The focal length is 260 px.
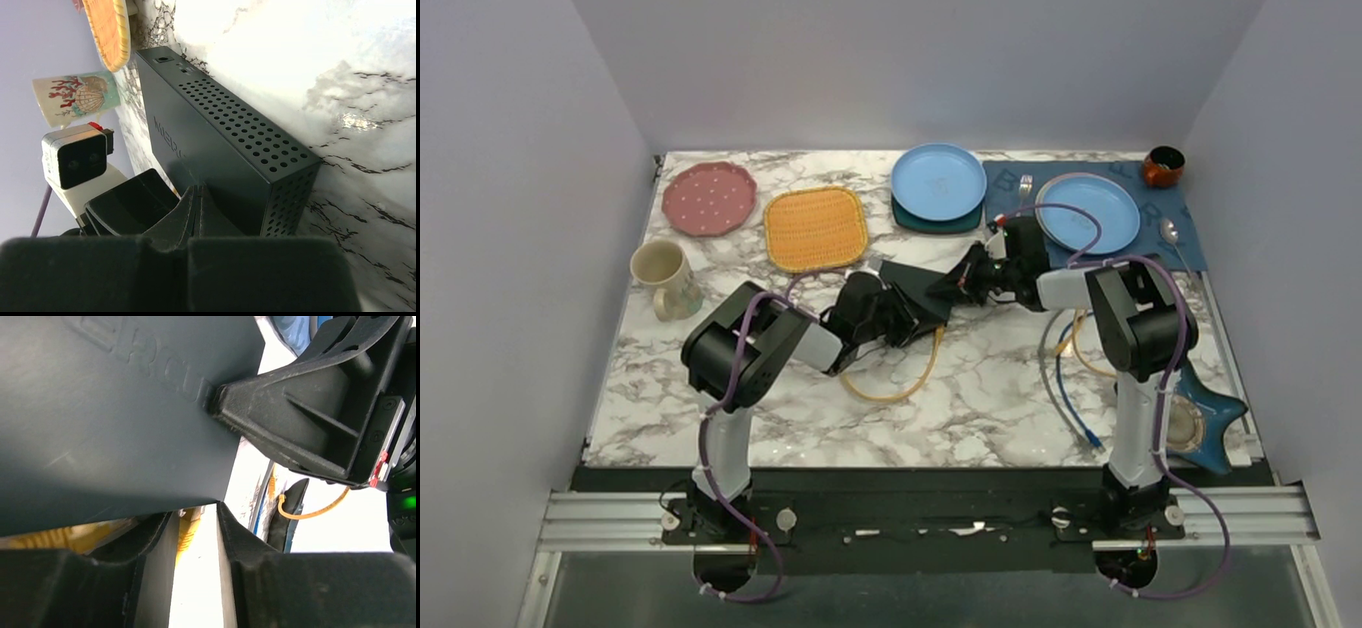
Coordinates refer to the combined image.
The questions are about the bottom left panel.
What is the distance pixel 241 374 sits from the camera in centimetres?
13.0

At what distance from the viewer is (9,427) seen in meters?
0.046

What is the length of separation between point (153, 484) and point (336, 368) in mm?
115

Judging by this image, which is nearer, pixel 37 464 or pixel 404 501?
pixel 37 464

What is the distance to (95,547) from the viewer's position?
0.091 metres

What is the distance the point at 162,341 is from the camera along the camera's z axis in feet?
0.246

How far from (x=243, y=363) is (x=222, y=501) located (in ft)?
0.253

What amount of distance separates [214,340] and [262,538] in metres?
0.403

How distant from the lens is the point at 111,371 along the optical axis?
0.205 feet

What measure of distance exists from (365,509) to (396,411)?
56.2 cm

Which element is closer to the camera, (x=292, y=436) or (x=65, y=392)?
(x=65, y=392)

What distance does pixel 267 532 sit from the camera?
0.474 meters

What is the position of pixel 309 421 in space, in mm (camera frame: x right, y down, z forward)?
(52, -28, 132)

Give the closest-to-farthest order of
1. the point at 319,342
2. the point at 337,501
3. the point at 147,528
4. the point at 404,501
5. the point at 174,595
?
the point at 147,528 → the point at 319,342 → the point at 174,595 → the point at 404,501 → the point at 337,501

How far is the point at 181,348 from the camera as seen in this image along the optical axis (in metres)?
0.083

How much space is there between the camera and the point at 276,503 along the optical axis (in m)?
0.491

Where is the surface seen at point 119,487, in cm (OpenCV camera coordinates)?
(-2.7, 0.4, 7.6)

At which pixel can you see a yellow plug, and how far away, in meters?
[185, 534], 0.148 meters
